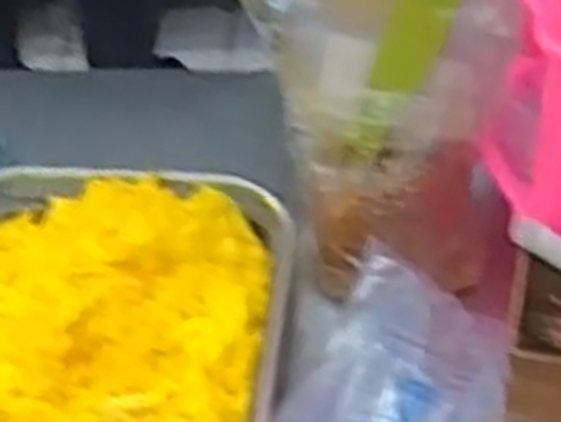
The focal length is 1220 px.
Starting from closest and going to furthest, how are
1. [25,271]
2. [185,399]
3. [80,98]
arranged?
[185,399], [25,271], [80,98]

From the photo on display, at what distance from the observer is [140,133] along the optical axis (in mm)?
882

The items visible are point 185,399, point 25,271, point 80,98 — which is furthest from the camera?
point 80,98

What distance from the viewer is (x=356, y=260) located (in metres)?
0.69

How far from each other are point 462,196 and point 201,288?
0.536 ft

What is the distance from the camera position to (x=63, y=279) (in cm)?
67.5

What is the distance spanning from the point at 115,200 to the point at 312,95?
130 mm

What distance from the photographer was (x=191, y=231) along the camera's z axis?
2.209 ft

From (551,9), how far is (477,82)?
0.324 feet

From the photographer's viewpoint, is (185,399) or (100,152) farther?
(100,152)

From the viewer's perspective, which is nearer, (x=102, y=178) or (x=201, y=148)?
(x=102, y=178)

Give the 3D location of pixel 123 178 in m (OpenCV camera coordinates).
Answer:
(-0.093, -0.019, 0.729)

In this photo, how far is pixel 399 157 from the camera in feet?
2.25

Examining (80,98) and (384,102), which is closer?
(384,102)

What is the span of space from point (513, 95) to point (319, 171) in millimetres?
119

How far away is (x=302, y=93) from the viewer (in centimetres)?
69.8

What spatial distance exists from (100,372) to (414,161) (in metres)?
0.21

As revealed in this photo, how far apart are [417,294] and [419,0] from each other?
6.35 inches

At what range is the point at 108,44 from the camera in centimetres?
196.6

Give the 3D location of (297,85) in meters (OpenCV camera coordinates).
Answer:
(0.010, -0.071, 0.698)

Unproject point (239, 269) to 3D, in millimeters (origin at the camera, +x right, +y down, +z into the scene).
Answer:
(-23, 33, 689)

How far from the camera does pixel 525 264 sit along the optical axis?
0.63 metres

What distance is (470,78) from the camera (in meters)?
0.66
